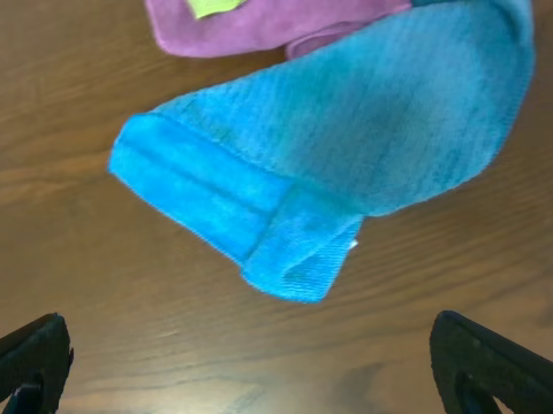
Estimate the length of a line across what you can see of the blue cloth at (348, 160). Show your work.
True size ≈ 24.3 cm
Edges: (182, 224), (524, 93)
Size in pixels = √((524 − 182)² + (224 − 93)²) = 366 px
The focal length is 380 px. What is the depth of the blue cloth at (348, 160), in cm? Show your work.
Distance from the camera = focal length × true size ÷ size in pixels = 380 × 24.3 ÷ 366 = 25.2 cm
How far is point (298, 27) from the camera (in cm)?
26.5
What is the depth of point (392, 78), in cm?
24.6
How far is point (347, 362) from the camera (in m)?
0.242
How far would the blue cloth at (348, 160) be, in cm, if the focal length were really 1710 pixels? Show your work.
Distance from the camera = focal length × true size ÷ size in pixels = 1710 × 24.3 ÷ 366 = 113.5 cm
